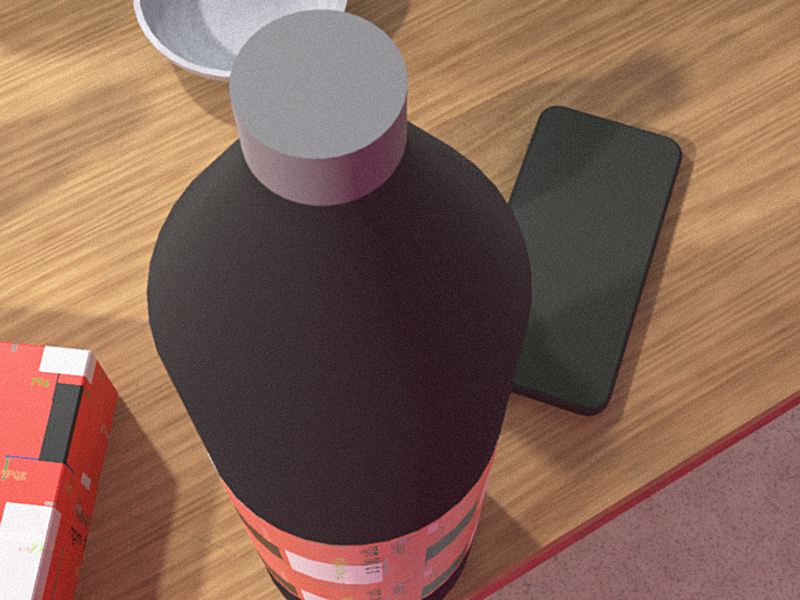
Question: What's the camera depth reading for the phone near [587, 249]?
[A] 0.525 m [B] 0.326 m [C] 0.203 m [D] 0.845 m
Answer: A

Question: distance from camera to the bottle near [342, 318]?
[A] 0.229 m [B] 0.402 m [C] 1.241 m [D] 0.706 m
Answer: A

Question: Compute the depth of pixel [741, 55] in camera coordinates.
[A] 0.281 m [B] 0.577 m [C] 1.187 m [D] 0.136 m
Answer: B

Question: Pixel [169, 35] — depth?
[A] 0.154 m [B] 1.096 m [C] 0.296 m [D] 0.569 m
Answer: D

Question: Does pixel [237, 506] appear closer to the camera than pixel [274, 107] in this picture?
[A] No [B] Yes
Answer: A

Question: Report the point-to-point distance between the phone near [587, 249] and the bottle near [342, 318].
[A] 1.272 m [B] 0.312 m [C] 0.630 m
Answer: B

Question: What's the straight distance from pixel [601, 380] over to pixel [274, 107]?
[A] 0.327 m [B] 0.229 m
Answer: A

